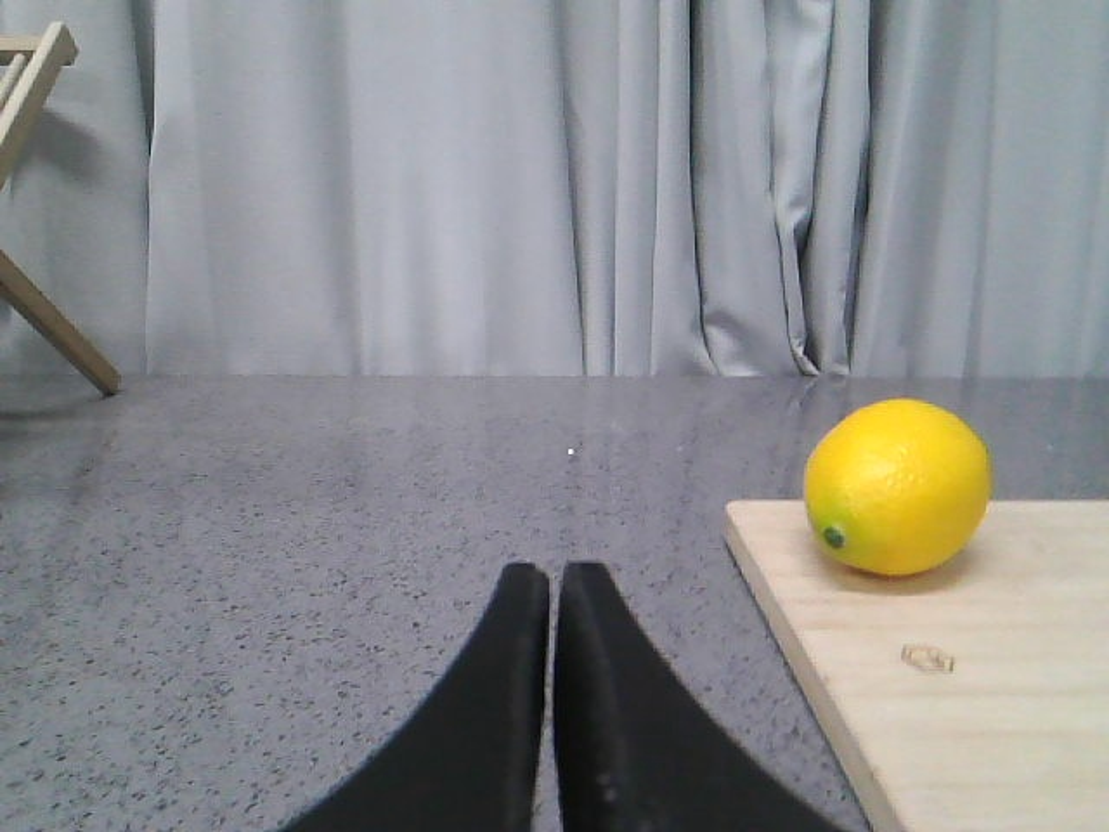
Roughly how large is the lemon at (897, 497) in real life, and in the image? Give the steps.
Physical size ≈ 7.3 cm
Edge pixels: (897, 399), (897, 574)
Apparent size = 574 - 399 = 175 px
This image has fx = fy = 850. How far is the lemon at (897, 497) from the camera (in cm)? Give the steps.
Depth = focal length × physical size / apparent size = 850 × 7.3 / 175 = 35.5 cm
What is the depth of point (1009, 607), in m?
0.331
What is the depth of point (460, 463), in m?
0.536
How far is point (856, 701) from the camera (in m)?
0.273
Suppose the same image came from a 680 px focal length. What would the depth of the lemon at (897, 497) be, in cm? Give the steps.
Depth = focal length × physical size / apparent size = 680 × 7.3 / 175 = 28.4 cm
